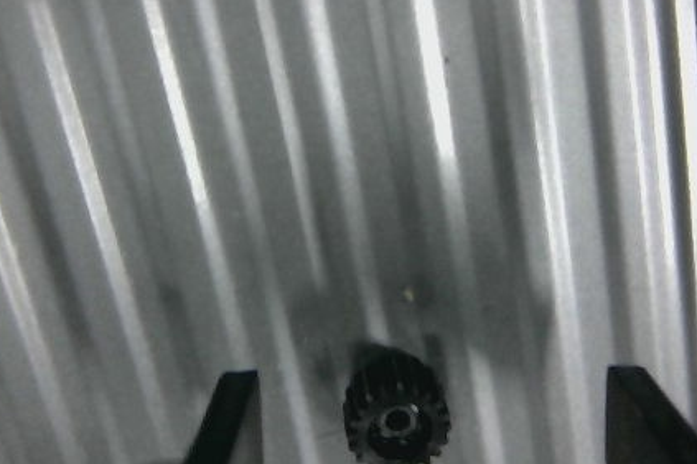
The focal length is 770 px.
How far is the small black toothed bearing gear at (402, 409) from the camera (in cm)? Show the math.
Real span ≈ 2.0 cm
Opposite edges: (345, 421), (444, 401)
Apparent span = sqrt((444 - 345)^2 + (421 - 401)^2) = 101 px
Distance from the camera = focal length * real span / apparent span = 770 * 2.0 / 101 = 15.2 cm
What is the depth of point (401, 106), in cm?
15.0
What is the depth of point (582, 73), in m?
0.151
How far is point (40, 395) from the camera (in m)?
0.161
